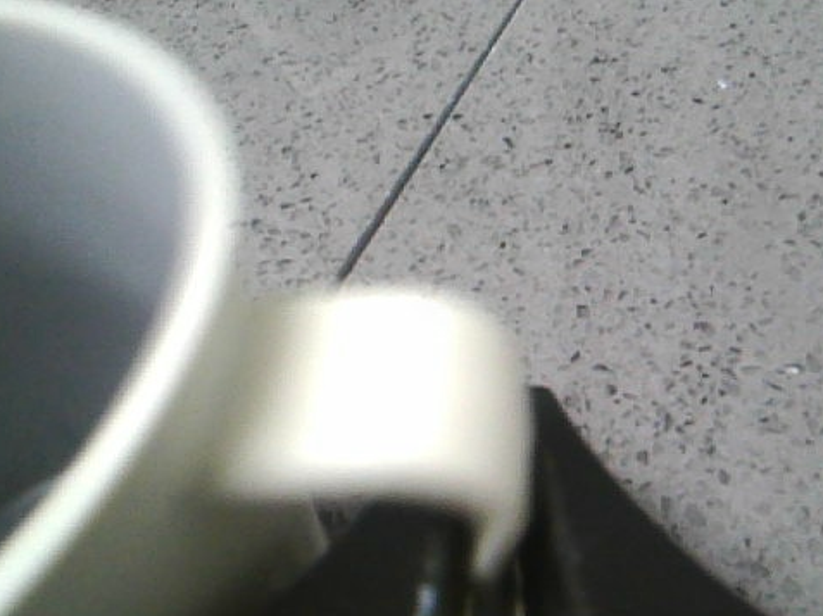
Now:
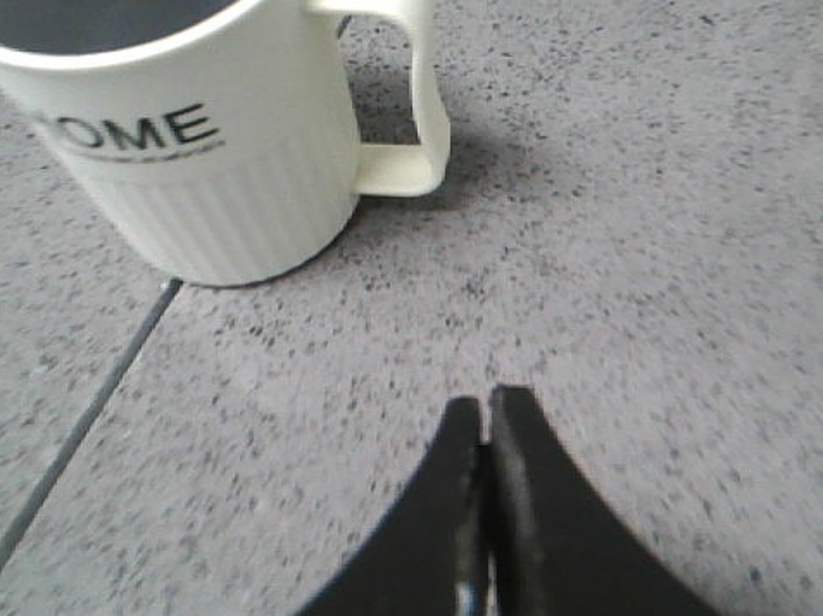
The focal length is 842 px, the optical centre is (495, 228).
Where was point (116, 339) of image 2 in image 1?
out of view
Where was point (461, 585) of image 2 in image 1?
on the gripper
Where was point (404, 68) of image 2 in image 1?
hidden
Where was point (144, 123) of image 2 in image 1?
out of view
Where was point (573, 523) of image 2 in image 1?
on the gripper
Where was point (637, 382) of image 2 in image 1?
out of view
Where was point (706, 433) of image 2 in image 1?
out of view
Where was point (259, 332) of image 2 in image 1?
out of view
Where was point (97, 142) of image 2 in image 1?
out of view
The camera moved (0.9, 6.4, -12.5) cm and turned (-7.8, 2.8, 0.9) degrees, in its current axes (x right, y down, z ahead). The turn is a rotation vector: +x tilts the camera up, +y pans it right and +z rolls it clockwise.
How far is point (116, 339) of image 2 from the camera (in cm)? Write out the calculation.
Same point in image 1: out of view, so can't triangulate
Depth ≈ 23.4 cm
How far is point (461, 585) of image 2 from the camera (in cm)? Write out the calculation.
Same point in image 1: it moves with the camera, so can't triangulate
Depth ≈ 7.1 cm
